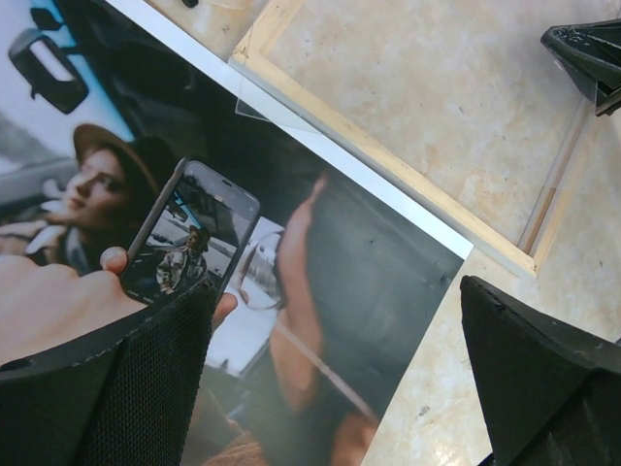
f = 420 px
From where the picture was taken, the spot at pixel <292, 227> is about 33 cm away.
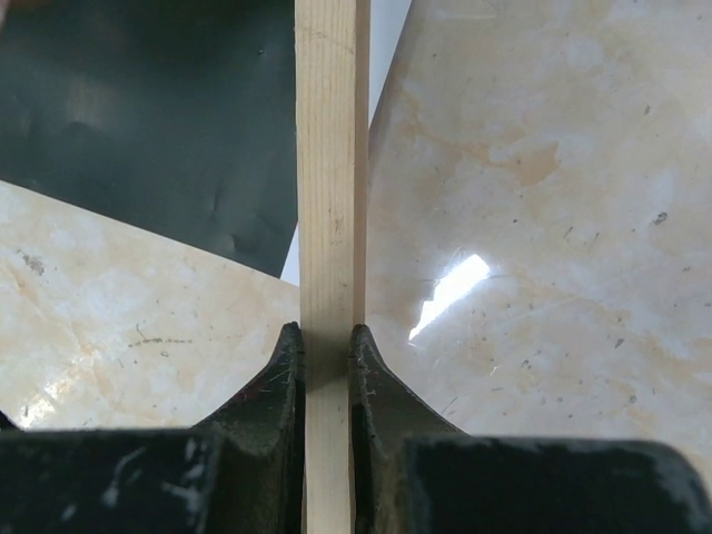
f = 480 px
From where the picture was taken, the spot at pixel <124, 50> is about 19 cm away.
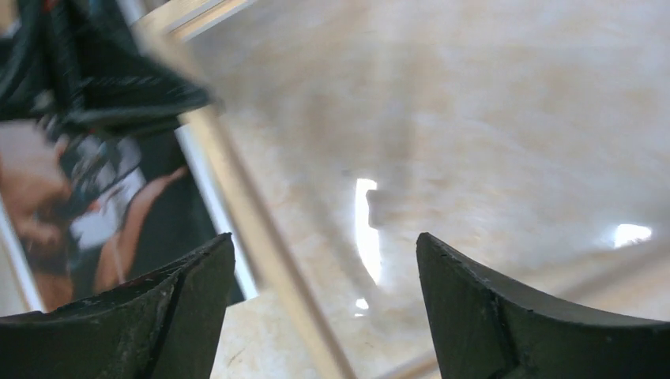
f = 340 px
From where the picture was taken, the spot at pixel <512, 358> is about 7 cm away.
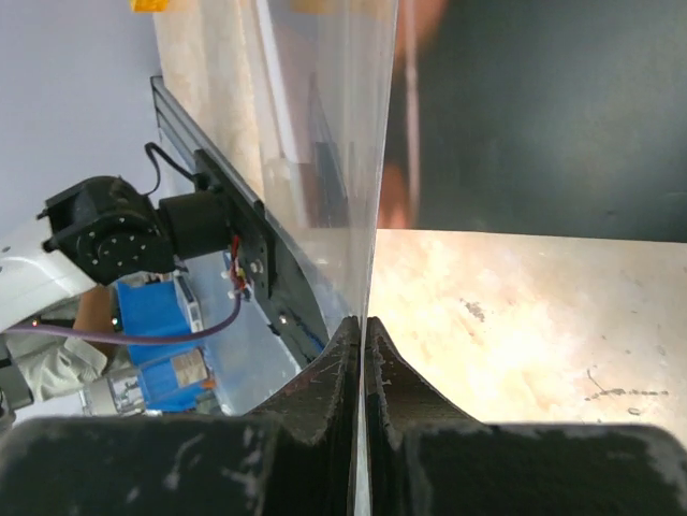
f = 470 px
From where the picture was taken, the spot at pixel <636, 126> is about 12 cm away.
